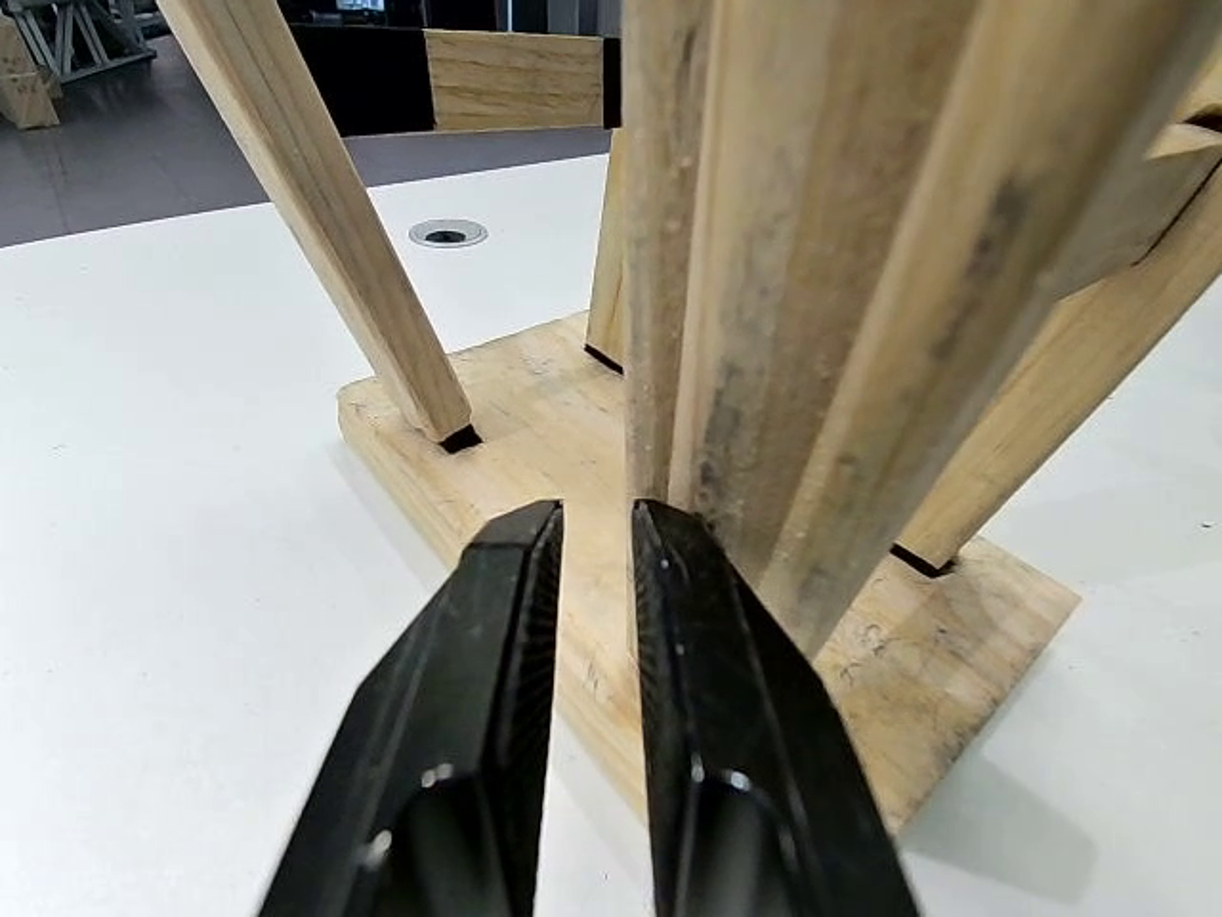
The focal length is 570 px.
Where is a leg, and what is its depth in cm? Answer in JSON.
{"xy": [239, 46], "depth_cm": 12.5}
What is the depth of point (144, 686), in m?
0.167
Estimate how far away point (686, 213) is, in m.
0.068
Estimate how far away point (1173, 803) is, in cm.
15.9
